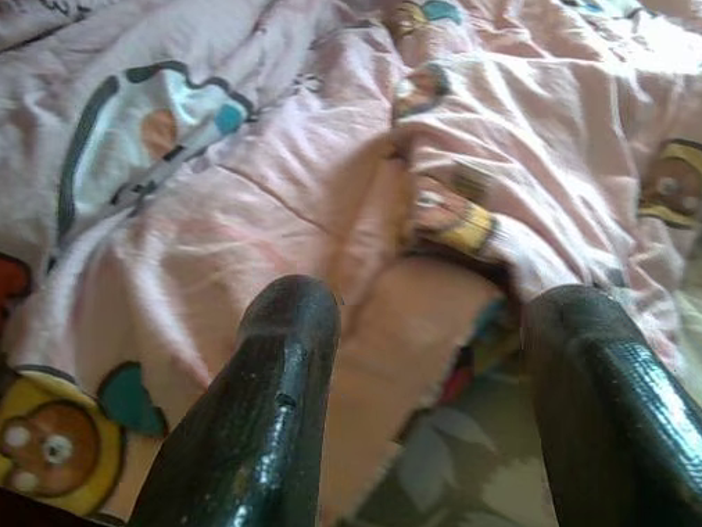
Find which of pixel (11,422) and pixel (425,65) lies farther from the camera. Answer: pixel (425,65)
Can you tell how far pixel (113,210) is from the camera? A rough figure will do. Answer: 349 mm
Going by depth from the camera, is pixel (557,215) the nearer one relative to pixel (608,99)? True or false? Answer: true
Not the pixel distance, the real one: how far is pixel (11,422) from pixel (143,132)? A rough figure will do. Answer: 182 mm
Which is the more distant of pixel (372,377) and pixel (143,132)? Answer: pixel (143,132)
